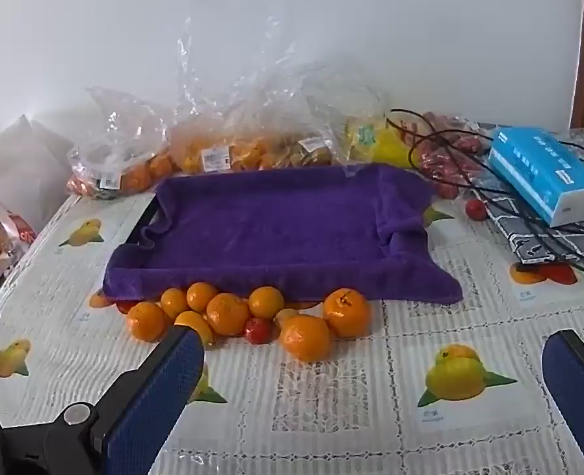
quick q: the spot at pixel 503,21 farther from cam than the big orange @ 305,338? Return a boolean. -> true
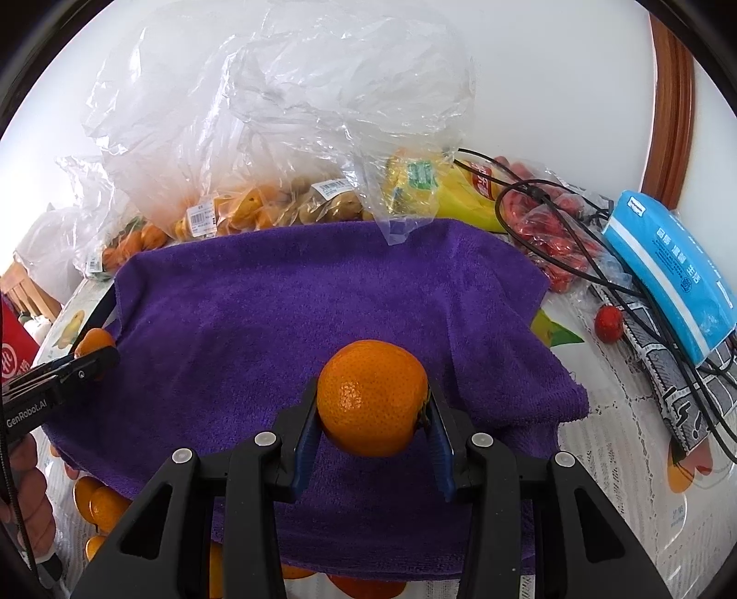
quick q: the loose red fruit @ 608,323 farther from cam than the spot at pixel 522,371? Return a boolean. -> true
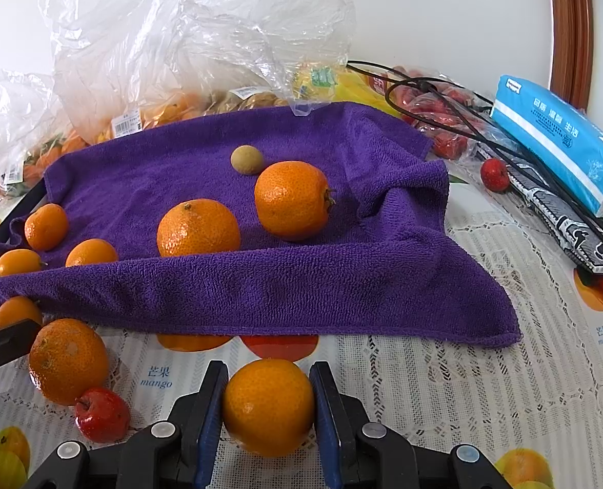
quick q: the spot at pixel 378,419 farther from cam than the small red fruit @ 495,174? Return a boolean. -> false
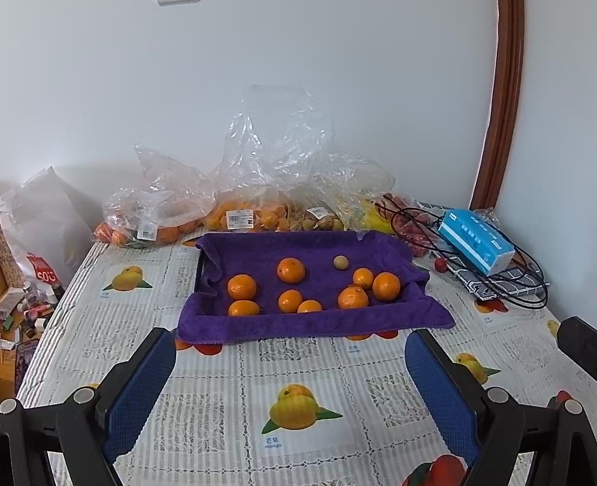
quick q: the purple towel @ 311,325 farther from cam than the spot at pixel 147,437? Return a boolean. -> true
